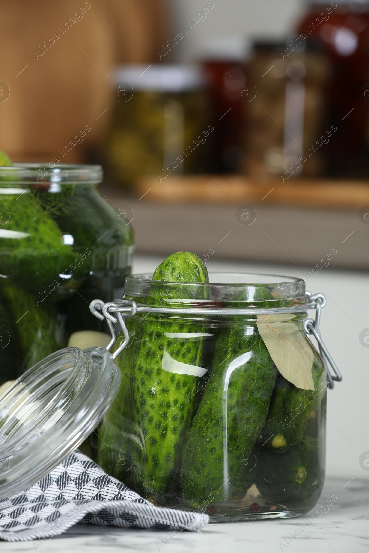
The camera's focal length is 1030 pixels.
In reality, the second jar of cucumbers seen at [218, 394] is 4.3 in wide.
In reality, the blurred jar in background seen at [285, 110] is 3.3 in wide.
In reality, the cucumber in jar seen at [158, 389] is 1.5 in wide.
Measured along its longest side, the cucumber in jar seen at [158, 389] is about 4.6 in.
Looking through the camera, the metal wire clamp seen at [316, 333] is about 20.8 in away.
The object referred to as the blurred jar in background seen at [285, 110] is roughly 5.6 in long.
